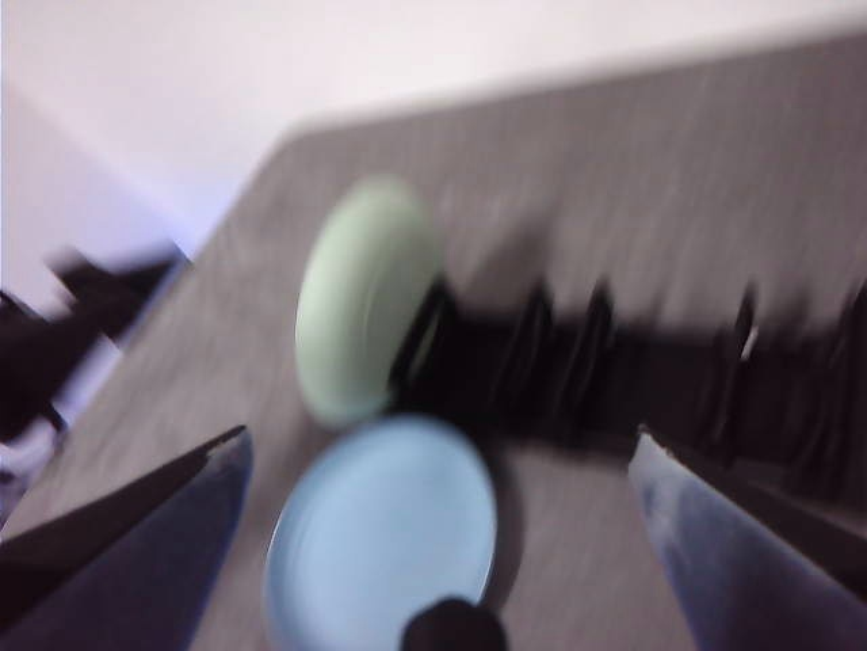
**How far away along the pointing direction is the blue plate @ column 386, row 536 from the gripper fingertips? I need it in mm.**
276 mm

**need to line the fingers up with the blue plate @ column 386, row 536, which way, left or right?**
Left

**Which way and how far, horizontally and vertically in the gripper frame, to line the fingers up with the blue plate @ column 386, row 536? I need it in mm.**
45 mm to the left, then 260 mm down

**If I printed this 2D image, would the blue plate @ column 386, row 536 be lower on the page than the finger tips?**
Yes

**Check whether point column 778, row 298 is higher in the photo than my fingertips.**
Yes

